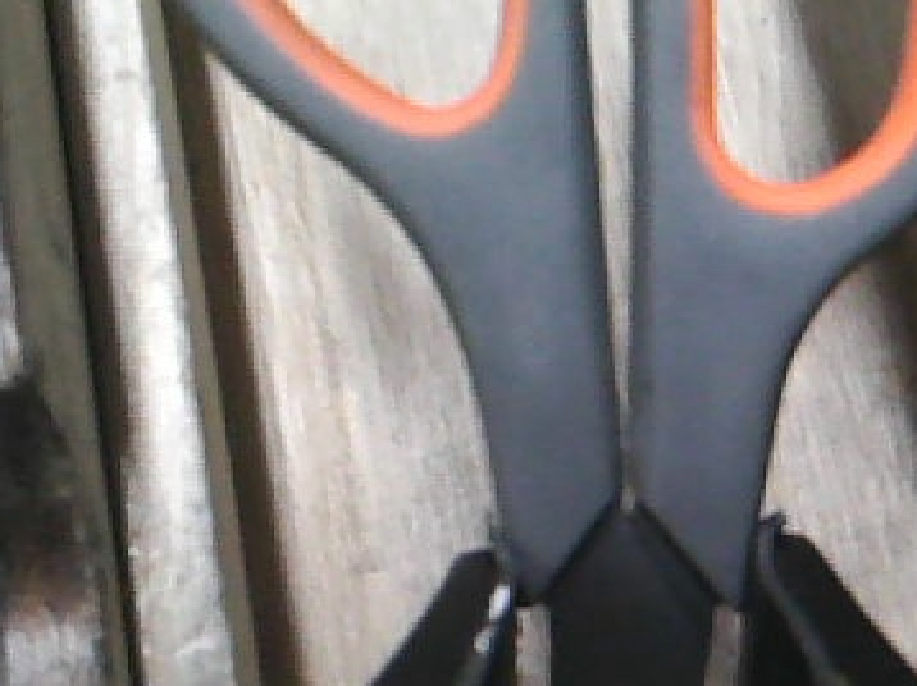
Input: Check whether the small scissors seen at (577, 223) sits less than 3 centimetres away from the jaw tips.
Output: nope
